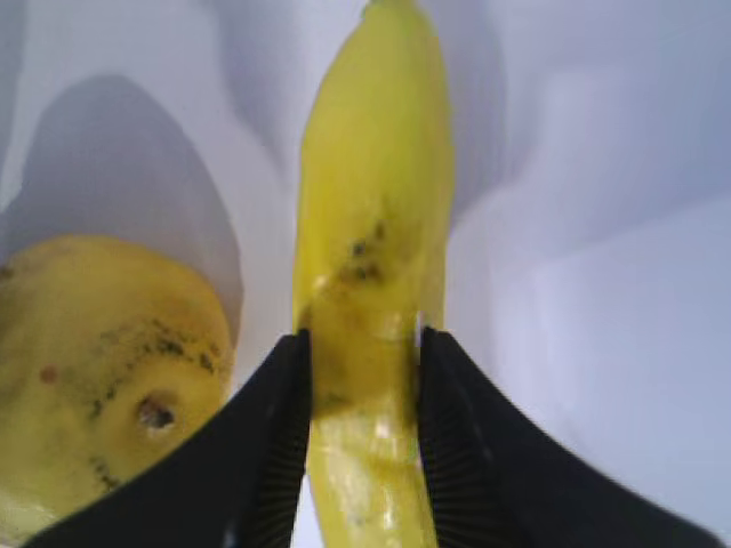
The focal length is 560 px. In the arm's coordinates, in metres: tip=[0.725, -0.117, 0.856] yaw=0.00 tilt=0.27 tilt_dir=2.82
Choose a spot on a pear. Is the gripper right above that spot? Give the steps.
Pear: at (104, 376)
Where the gripper would land: (362, 370)
Offset right in the image ≈ -0.053 m
Offset up in the image ≈ -0.001 m
Image right, in the arm's axes = (cos(yaw), sin(yaw)) = (cos(0.00), sin(0.00)) = (1.000, 0.000)
Image up, in the arm's axes = (-sin(yaw), cos(yaw)) = (0.000, 1.000)
Move = offset right · image right + offset up · image up = -0.053 · (1.000, 0.000) + (-0.001) · (0.000, 1.000) = (-0.053, -0.001) m
Target = tip + move = (0.725, -0.117) + (-0.053, -0.001) = (0.672, -0.118) m
Distance to move = √((-0.053)² + (-0.001)²) = 0.053 m
Lined up (within 0.02 m)? 0.053 ≥ 0.02, so no
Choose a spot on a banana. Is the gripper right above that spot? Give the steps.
Banana: at (371, 263)
Where the gripper would land: (362, 370)
Offset right in the image ≈ 0.003 m
Offset up in the image ≈ 0.027 m
Image right, in the arm's axes = (cos(yaw), sin(yaw)) = (cos(0.00), sin(0.00)) = (1.000, 0.000)
Image up, in the arm's axes = (-sin(yaw), cos(yaw)) = (0.000, 1.000)
Move = offset right · image right + offset up · image up = 0.003 · (1.000, 0.000) + 0.027 · (0.000, 1.000) = (0.003, 0.027) m
Target = tip + move = (0.725, -0.117) + (0.003, 0.027) = (0.728, -0.090) m
Distance to move = √(0.003² + 0.027²) = 0.027 m
Lined up (within 0.02 m)? 0.027 ≥ 0.02, so no
